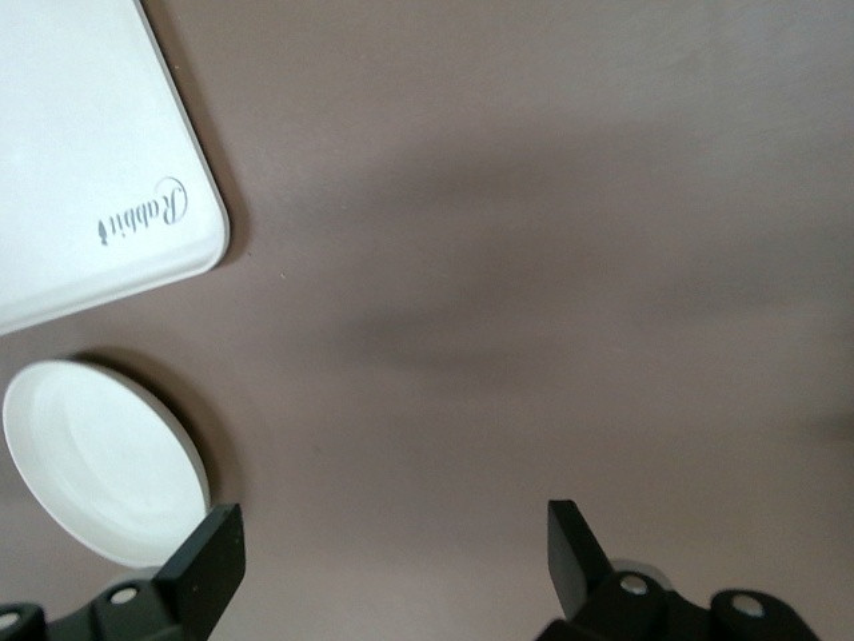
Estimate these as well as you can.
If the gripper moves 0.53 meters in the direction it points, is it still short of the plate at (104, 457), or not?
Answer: no
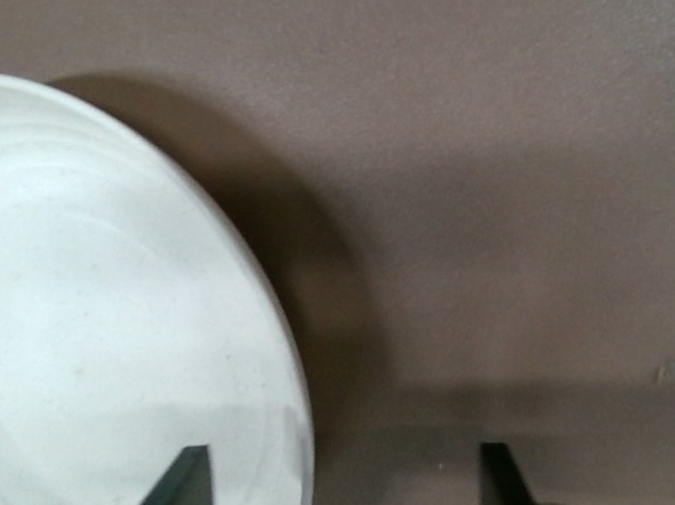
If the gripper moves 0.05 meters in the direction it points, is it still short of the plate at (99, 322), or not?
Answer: no
